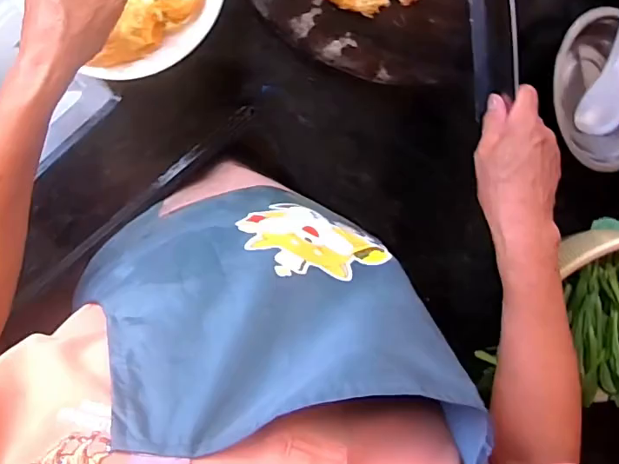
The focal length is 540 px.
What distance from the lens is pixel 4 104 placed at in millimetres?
310

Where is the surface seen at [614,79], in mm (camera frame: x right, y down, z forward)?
(386, -166, 568)

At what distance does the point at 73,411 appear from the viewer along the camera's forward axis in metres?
0.216

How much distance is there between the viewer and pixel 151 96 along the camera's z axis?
0.514 m

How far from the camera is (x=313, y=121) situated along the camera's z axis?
1.817ft

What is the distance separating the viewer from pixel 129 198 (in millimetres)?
535

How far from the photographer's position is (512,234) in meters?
0.419

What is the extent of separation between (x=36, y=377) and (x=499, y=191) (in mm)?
361

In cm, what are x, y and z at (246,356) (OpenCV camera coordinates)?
(-3.0, 6.3, 26.1)

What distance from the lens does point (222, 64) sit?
1.713ft

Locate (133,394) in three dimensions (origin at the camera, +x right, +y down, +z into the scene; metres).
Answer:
(-0.077, 0.077, 0.228)

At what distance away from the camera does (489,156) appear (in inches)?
17.36

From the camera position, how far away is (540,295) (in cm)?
41.5
